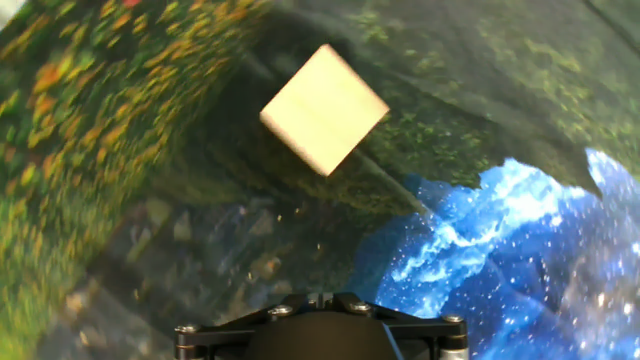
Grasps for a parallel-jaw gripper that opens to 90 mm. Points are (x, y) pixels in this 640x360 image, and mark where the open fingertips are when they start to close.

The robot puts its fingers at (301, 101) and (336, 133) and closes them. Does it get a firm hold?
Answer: No

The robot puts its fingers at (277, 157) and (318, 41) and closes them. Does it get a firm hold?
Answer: Yes

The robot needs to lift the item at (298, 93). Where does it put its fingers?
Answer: [[278, 75], [361, 154]]

